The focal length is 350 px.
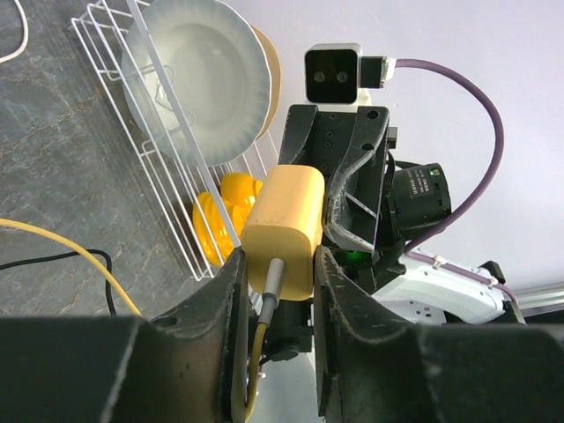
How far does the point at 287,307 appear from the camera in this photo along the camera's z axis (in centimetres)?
51.6

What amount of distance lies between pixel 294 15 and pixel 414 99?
28.3 cm

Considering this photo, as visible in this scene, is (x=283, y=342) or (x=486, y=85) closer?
(x=283, y=342)

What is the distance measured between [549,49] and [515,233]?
1.177 ft

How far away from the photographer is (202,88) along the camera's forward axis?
1.455ft

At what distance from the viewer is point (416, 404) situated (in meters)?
0.04

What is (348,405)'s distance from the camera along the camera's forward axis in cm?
7.1

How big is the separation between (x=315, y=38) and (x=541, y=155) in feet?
1.65

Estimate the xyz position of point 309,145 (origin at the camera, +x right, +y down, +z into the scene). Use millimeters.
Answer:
(16, -47, 242)

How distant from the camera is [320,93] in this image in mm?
279

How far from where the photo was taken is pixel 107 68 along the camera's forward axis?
46.0 centimetres

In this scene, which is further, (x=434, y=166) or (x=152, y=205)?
(x=152, y=205)

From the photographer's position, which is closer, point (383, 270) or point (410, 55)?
point (383, 270)

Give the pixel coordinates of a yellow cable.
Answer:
[51,234]

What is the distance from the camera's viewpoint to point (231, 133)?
451 mm

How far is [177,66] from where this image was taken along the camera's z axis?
442 millimetres

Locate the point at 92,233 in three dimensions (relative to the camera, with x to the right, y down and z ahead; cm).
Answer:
(-21.4, 2.2, 37.6)

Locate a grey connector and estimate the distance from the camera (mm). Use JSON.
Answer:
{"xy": [274, 280], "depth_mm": 125}

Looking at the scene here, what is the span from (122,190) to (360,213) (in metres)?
0.33
